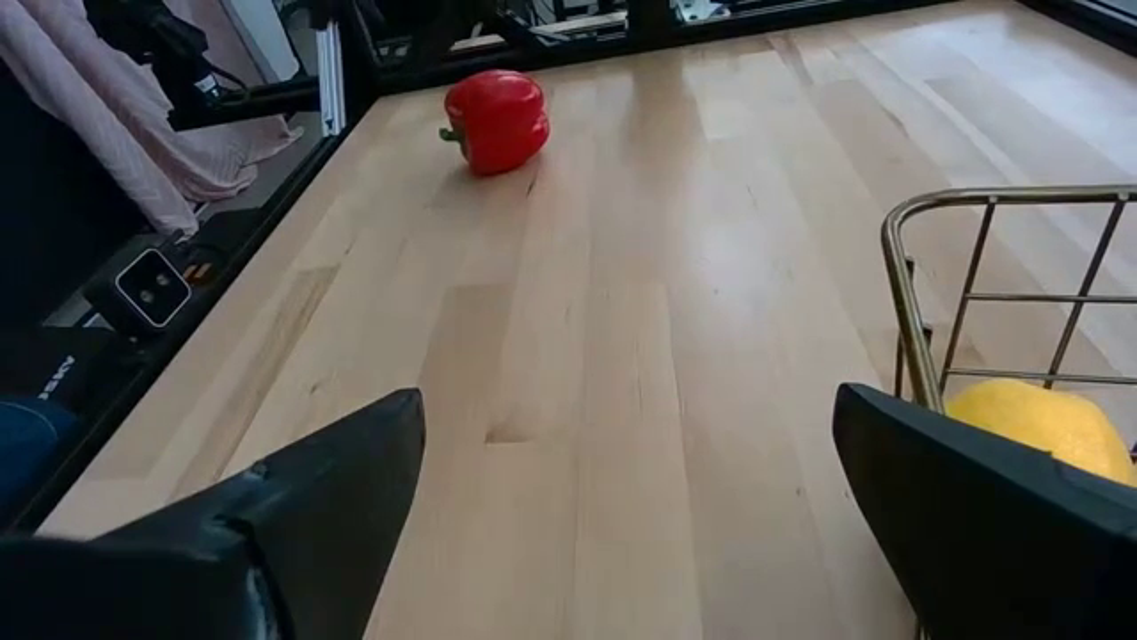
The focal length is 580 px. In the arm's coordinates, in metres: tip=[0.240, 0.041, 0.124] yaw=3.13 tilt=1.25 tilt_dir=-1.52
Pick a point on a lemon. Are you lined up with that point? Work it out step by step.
Lemon: at (1050, 427)
Spot straight below the gripper: below the image
Gap right in the image ~ 0.111 m
Gap up in the image ~ 0.029 m
Image right, in the arm's axes = (cos(yaw), sin(yaw)) = (cos(3.13), sin(3.13)) = (-1.000, 0.012)
Image up, in the arm's axes = (-sin(yaw), cos(yaw)) = (-0.012, -1.000)
Move = gap right * image right + gap up * image up = 0.111 * (-1.000, 0.012) + 0.029 * (-0.012, -1.000) = (-0.111, -0.028) m
New position = tip + move = (0.240, 0.041) + (-0.111, -0.028) = (0.129, 0.013) m
Length of the move = sqrt((-0.111)**2 + (-0.028)**2) = 0.114 m
Lined up (within 0.02 m)? 0.114 >= 0.02, so no
